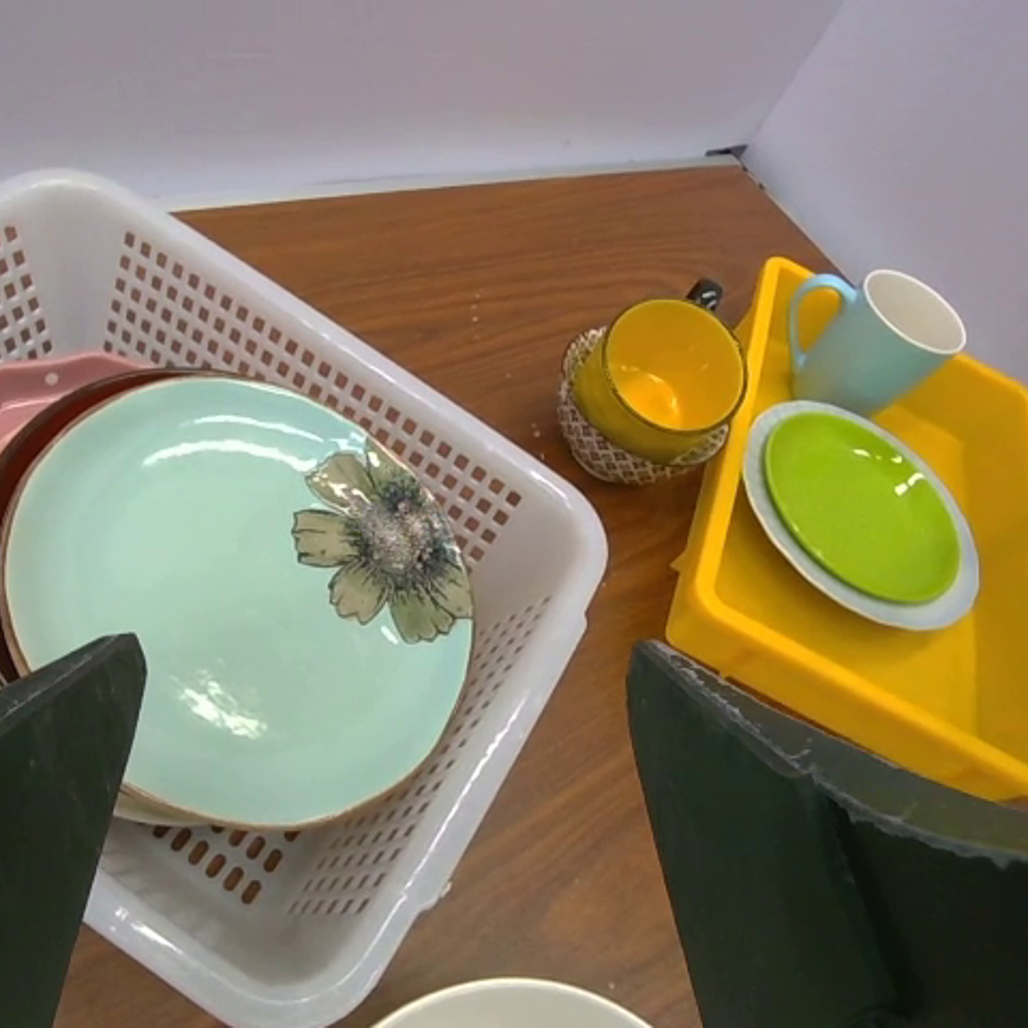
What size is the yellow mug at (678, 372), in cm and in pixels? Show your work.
True span ≈ 10.0 cm
Edge pixels: (580, 409), (739, 351)
Span in the image = √((739 − 580)² + (409 − 351)²) = 169 px
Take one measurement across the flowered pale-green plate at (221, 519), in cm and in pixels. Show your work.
True span ≈ 19.1 cm
Edge pixels: (95, 411), (393, 785)
Span in the image = √((393 − 95)² + (785 − 411)²) = 478 px
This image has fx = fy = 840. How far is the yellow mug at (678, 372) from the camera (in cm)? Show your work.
Distance from the camera = focal length × true span / span in the image = 840 × 10.0 / 169 = 49.7 cm
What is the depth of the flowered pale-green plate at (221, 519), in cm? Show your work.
Distance from the camera = focal length × true span / span in the image = 840 × 19.1 / 478 = 33.6 cm
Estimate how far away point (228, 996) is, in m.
0.247
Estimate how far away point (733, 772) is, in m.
0.099
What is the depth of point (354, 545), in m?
0.385
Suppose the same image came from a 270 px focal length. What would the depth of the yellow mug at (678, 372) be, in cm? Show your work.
Distance from the camera = focal length × true span / span in the image = 270 × 10.0 / 169 = 16.0 cm
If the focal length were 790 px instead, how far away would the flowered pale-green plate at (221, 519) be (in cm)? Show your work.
Distance from the camera = focal length × true span / span in the image = 790 × 19.1 / 478 = 31.6 cm
